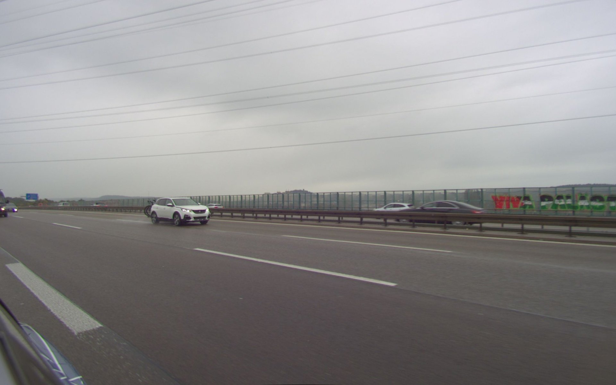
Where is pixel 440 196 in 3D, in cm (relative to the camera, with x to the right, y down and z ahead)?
(1403, 47, 3278)

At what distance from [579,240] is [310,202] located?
3535 cm

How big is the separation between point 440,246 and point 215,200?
180 feet

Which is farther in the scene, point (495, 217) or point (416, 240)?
point (495, 217)

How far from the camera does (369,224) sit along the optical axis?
1477cm

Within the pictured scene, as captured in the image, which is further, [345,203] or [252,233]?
[345,203]

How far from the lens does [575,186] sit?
84.4 ft

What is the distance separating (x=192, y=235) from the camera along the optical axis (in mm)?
12299

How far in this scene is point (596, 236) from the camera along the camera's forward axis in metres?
9.78

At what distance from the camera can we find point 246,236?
1170 cm

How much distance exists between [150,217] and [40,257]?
11.7 m

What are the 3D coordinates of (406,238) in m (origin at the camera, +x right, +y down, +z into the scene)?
(3.41, 1.49, 10.55)

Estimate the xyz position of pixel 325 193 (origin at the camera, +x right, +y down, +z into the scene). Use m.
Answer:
(2.90, 0.24, 42.57)

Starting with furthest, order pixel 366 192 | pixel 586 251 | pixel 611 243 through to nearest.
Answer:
pixel 366 192 > pixel 611 243 > pixel 586 251

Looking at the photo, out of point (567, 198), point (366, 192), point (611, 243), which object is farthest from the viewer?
point (366, 192)

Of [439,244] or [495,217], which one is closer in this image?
[439,244]

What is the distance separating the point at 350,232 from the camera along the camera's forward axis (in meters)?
12.8

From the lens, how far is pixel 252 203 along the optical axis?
52638mm

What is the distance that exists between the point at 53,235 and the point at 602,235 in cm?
2007

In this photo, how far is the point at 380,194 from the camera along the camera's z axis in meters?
37.3

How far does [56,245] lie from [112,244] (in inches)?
70.6

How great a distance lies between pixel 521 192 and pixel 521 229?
65.0 ft

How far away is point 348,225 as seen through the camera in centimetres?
1516
